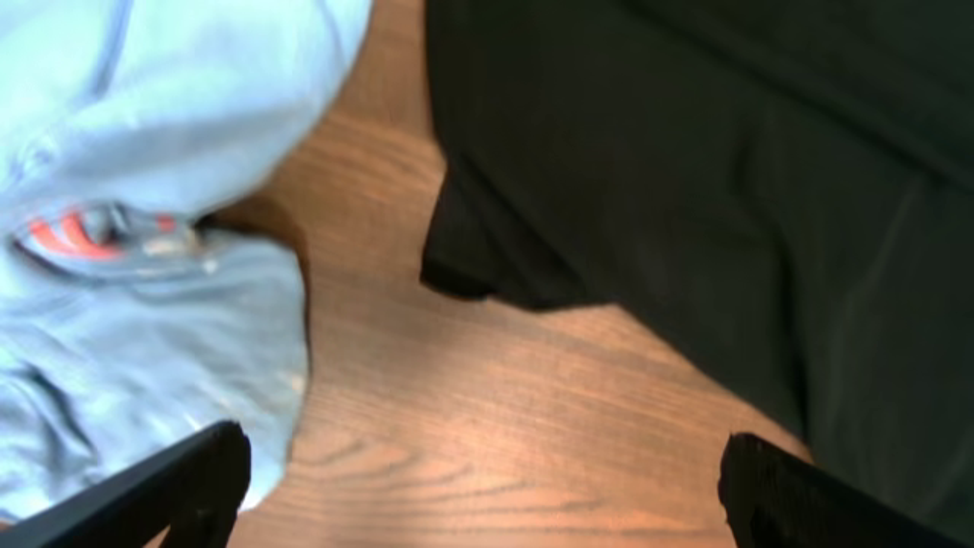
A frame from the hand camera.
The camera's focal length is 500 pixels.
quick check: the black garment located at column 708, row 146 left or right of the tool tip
right

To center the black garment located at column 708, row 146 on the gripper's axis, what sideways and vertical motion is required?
right by 10.6 centimetres, up by 2.4 centimetres

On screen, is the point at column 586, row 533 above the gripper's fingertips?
no

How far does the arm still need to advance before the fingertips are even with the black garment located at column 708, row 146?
about 16.9 centimetres

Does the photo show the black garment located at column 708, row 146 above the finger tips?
yes

